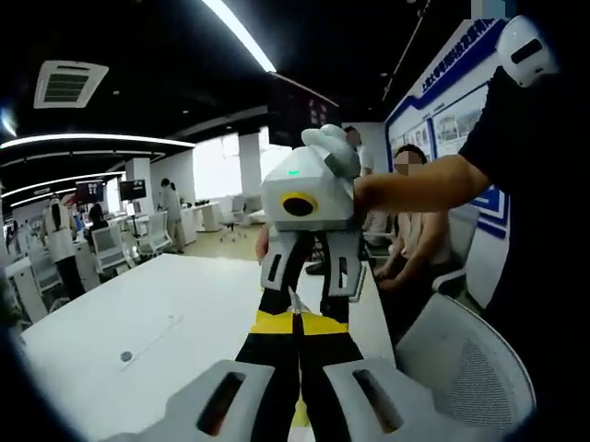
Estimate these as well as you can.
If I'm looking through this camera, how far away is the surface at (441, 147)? The distance from the camera to the surface at (441, 147) is 169.6 centimeters.
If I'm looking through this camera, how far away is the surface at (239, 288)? The distance from the camera to the surface at (239, 288) is 63.3 centimeters.
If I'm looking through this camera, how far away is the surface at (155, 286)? The distance from the camera to the surface at (155, 286) is 60.7 centimeters.
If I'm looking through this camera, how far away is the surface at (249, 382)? The distance from the camera to the surface at (249, 382) is 4.3 centimeters.
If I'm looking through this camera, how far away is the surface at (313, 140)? The distance from the camera to the surface at (313, 140) is 14.8 centimeters.
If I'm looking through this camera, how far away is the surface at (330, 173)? The distance from the camera to the surface at (330, 173) is 13.0 centimeters.
